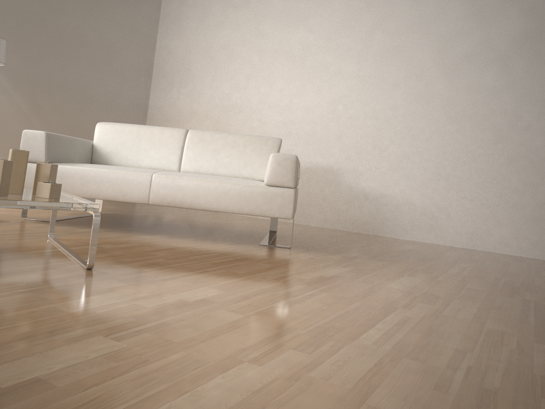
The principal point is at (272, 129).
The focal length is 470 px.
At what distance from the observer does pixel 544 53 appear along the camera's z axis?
382 cm

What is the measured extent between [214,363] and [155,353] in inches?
5.4

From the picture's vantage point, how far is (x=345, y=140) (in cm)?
456

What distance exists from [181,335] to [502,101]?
141 inches

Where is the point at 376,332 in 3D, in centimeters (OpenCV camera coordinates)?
(30, 59, 136)

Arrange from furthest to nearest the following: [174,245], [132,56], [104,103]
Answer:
[132,56]
[104,103]
[174,245]

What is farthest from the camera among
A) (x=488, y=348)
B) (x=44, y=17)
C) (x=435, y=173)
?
(x=44, y=17)

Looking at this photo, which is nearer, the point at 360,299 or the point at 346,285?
the point at 360,299

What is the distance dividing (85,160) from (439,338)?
283 cm

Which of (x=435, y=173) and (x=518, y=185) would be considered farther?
(x=435, y=173)

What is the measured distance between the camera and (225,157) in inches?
137

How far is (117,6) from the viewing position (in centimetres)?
543

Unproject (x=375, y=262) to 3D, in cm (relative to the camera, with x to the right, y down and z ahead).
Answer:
(59, 76, 268)

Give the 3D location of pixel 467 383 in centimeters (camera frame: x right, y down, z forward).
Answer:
(44, 57, 105)

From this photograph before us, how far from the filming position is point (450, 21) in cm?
422

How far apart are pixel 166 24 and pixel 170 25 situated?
66 mm

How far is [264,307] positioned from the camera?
1.51 metres

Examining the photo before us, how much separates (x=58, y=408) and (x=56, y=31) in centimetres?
463

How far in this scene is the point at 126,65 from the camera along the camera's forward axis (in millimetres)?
5577

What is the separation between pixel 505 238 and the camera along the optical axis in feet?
12.4

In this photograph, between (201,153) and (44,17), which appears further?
(44,17)

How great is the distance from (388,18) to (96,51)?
3.17 meters

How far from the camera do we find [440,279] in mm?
2316
